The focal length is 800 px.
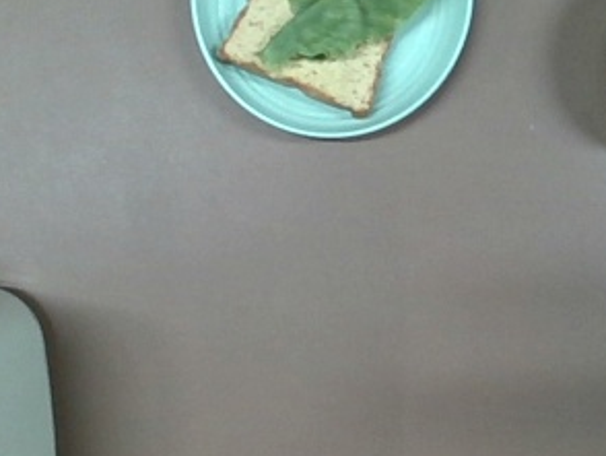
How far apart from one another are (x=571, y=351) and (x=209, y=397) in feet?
0.921

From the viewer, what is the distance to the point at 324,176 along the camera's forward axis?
605 mm

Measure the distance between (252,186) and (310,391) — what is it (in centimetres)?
16.2

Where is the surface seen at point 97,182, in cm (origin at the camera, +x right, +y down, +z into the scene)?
(-15.5, -3.3, 61.3)

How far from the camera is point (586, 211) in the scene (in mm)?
596

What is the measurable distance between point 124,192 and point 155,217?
0.030 metres

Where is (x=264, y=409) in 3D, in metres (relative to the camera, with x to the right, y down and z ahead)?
(-0.030, 0.141, 0.612)

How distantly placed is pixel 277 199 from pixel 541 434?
0.271 metres

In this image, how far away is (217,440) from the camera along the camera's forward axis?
0.615 meters

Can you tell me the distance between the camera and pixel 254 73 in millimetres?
589

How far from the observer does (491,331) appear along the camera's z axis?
601 millimetres

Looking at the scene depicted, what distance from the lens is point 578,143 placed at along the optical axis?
0.595 m

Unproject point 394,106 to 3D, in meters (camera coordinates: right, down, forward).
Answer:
(0.067, -0.087, 0.589)

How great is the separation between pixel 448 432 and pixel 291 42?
0.312 meters

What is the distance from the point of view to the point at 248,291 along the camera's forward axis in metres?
0.610

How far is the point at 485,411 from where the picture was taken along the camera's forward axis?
23.75 inches

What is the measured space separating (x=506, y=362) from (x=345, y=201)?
173mm

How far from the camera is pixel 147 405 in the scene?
61.6 cm
